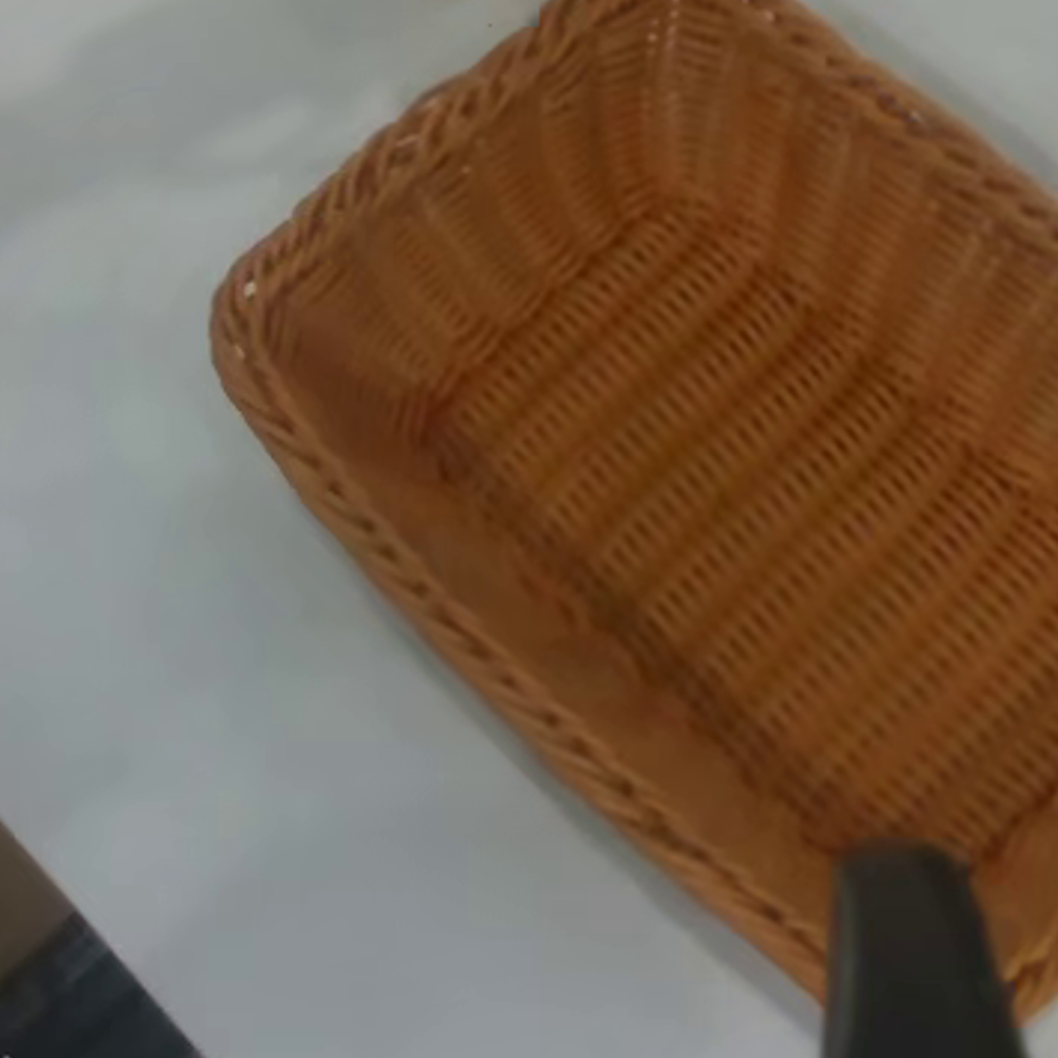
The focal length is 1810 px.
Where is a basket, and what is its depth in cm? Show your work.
Pixel: (821, 490)
Endpoints: (559, 771), (1044, 198)
Apparent size = √((1044 − 559)² + (771 − 198)²) = 751 px
Physical size ≈ 20.9 cm
Distance from the camera = focal length × physical size / apparent size = 1810 × 20.9 / 751 = 50.4 cm
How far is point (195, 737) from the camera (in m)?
0.563
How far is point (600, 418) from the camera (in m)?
0.573
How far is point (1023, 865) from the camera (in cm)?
48.8
